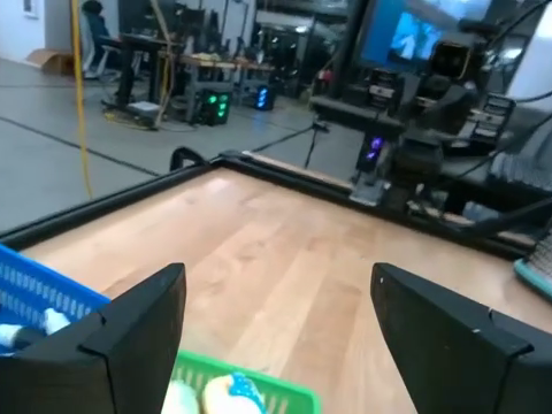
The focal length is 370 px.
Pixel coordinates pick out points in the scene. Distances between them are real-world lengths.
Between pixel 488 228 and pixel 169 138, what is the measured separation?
3729 mm

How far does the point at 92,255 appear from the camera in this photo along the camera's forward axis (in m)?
0.401

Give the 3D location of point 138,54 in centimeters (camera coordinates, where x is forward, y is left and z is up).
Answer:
(428.4, 162.8, 180.3)

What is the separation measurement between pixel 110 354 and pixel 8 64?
7.105m

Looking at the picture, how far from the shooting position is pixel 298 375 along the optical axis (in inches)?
12.57

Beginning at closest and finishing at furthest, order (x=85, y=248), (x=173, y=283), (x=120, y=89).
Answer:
1. (x=173, y=283)
2. (x=85, y=248)
3. (x=120, y=89)

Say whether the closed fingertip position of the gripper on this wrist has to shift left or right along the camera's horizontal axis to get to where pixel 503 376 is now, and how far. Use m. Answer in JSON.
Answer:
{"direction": "right", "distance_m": 0.036}

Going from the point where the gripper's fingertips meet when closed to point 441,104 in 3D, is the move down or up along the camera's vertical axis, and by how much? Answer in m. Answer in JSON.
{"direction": "up", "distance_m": 0.143}

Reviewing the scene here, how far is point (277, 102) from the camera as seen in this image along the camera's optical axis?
592.3 centimetres

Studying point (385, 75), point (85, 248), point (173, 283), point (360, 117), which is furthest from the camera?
point (360, 117)

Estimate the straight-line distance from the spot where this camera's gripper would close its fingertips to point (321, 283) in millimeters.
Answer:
365

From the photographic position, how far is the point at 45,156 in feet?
8.951

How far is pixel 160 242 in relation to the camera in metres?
0.462

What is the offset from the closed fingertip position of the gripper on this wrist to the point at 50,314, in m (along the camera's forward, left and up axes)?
(0.162, 0.175, -0.063)

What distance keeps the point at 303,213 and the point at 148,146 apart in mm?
3249

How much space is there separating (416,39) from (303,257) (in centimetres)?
96.5

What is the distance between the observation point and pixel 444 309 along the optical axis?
0.256ft

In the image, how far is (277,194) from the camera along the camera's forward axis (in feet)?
2.371

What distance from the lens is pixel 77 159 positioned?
283.1 centimetres

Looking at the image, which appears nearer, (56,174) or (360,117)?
(360,117)

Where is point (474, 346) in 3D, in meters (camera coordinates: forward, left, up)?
(0.069, -0.035, -0.025)

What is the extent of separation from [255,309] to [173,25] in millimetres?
4529

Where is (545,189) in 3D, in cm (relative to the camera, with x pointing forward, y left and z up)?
(81.6, -55.5, 3.7)

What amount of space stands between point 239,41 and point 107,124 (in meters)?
2.264

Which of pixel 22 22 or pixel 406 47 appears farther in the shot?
pixel 22 22

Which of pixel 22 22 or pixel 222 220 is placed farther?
pixel 22 22

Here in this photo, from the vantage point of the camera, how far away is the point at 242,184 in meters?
0.727
